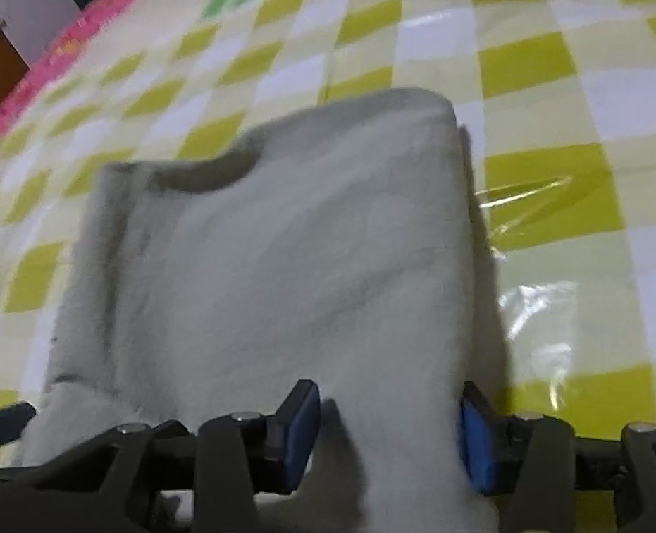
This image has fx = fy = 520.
point [234, 442] z distance from camera	8.6 centimeters
depth at point [81, 478]	7.5 centimeters
point [57, 53]-point [556, 93] closer to camera	point [556, 93]
depth to point [81, 138]	45.4 centimeters
Euclidean distance point [81, 138] to point [81, 478]	45.4 centimeters
